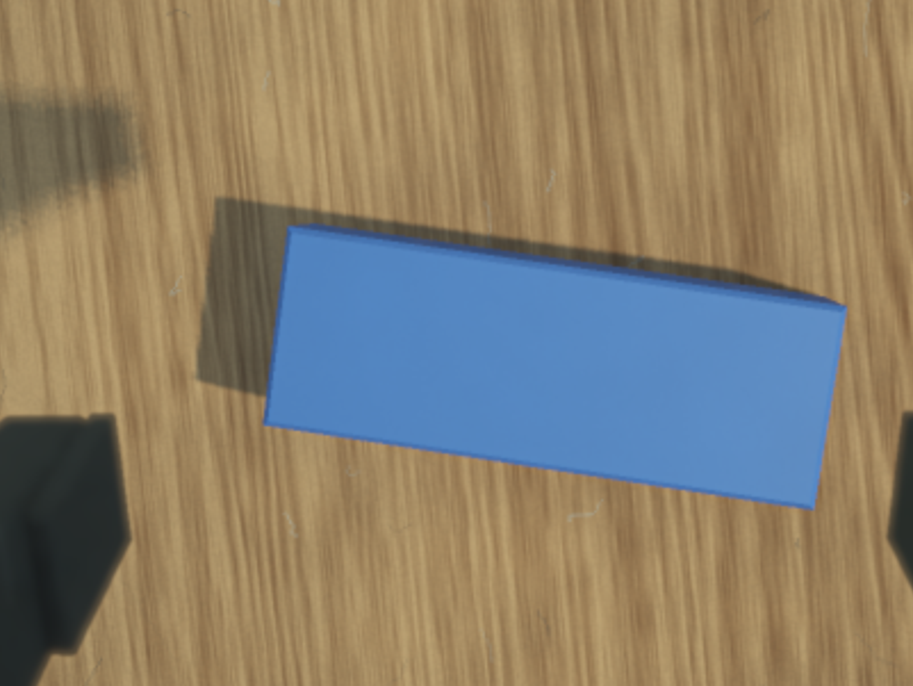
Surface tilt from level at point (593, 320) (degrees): 0
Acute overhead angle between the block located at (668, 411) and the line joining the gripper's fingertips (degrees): 8
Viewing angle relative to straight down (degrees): 9
